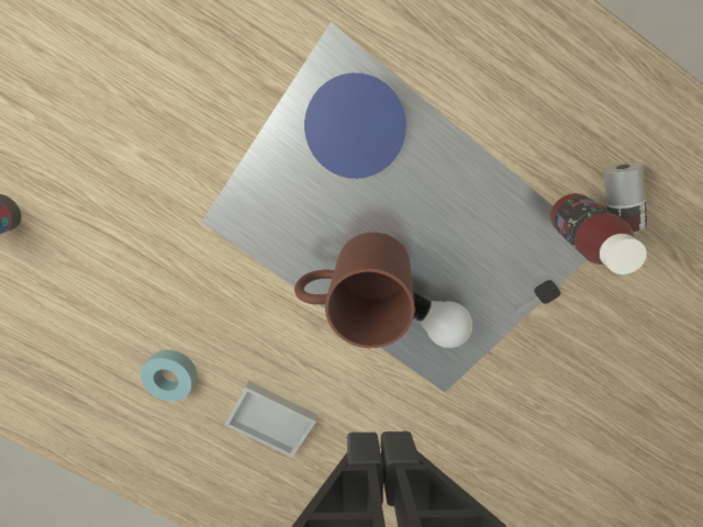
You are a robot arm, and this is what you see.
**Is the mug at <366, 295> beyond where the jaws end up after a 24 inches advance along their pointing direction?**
no

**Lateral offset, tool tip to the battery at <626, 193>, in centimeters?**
25.6 centimeters right

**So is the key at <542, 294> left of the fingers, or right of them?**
right

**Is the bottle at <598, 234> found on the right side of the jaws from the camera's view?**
yes

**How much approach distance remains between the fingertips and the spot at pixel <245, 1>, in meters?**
0.318 meters

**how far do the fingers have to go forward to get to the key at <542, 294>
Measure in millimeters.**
373 millimeters

